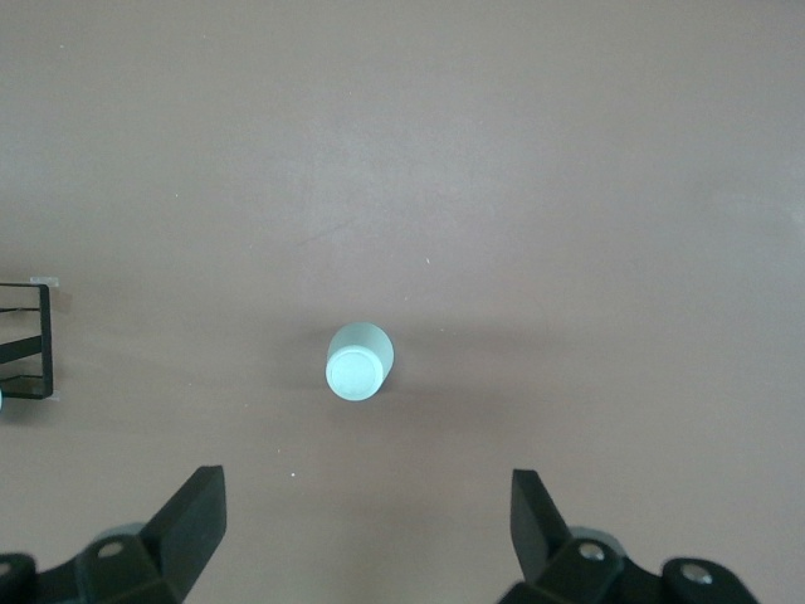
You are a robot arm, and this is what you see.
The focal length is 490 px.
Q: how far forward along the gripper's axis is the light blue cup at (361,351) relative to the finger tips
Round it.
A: Around 0.31 m.
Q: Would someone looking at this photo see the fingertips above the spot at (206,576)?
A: Yes.
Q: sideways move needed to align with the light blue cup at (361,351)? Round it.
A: Left: 0.03 m.
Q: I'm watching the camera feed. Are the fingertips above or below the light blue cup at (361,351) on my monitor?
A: Below.
